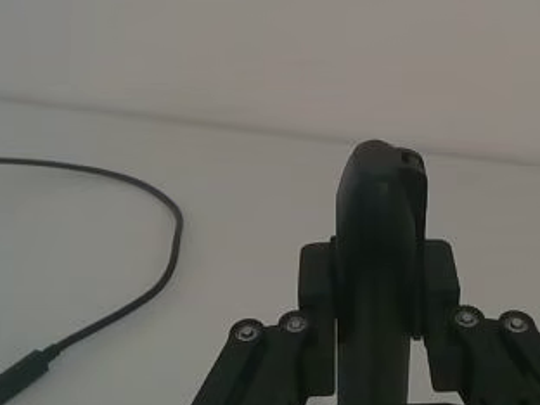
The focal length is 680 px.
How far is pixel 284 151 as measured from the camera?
0.501m

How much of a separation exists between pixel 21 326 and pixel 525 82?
380mm

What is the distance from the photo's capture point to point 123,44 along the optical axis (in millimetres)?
586

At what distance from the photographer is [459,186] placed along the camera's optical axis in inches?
18.45

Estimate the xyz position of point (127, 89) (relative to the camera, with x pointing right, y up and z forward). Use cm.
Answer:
(-12.4, 10.1, 61.1)

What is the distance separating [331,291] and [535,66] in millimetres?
400

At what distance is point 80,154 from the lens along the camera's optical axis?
1.681 ft

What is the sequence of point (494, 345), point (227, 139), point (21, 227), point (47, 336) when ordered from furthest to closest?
point (227, 139) > point (21, 227) > point (47, 336) > point (494, 345)

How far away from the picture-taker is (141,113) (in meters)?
0.587

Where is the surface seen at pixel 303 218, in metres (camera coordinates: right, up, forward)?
(0.022, -0.010, 0.430)

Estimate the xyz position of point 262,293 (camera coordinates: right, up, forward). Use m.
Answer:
(-0.003, -0.048, 0.370)

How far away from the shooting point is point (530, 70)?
0.493 meters

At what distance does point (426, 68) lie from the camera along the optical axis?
518 millimetres

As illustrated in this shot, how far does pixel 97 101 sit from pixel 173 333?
0.328m

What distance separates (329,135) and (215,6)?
0.466ft

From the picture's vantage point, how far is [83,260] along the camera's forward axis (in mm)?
404

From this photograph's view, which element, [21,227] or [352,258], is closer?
[352,258]

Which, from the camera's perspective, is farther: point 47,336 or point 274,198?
point 274,198

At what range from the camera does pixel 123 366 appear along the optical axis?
0.338m

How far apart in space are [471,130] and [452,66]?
0.058m

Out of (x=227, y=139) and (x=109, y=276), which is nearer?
(x=109, y=276)

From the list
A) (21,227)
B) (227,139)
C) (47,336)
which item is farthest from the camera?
(227,139)

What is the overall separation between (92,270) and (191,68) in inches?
9.49
